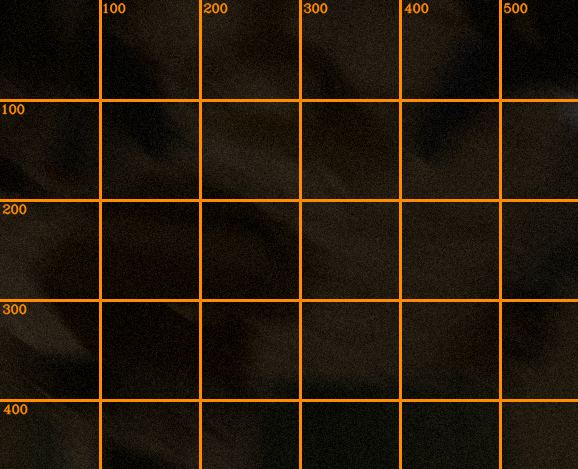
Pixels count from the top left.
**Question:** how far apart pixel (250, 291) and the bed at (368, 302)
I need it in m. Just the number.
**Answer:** 0.135

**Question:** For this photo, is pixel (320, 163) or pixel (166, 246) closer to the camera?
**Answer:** pixel (320, 163)

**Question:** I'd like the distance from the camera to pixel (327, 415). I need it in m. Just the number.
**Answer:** 1.977

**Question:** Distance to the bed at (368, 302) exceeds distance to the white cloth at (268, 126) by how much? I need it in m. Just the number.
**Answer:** 0.183

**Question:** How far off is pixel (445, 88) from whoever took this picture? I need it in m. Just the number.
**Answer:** 0.074

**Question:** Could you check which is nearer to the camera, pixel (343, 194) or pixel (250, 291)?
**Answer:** pixel (343, 194)

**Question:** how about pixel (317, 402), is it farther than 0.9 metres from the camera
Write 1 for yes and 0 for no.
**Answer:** 1

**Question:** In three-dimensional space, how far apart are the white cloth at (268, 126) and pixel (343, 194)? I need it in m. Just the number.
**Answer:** 0.041

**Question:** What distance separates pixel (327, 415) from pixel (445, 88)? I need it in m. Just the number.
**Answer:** 2.412

